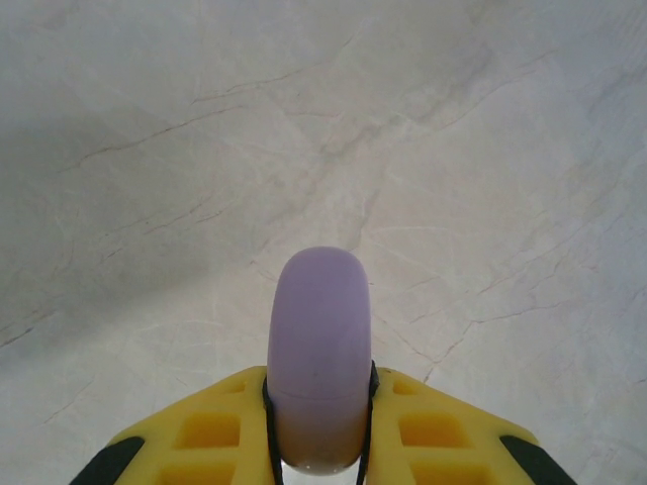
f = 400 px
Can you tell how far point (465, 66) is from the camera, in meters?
0.240 m.

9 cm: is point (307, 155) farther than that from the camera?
Yep.

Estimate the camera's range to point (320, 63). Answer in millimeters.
187 mm.

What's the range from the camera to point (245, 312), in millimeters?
159 mm.

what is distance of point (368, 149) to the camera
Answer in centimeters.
19.7 cm.

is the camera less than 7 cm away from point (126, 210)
Nope.

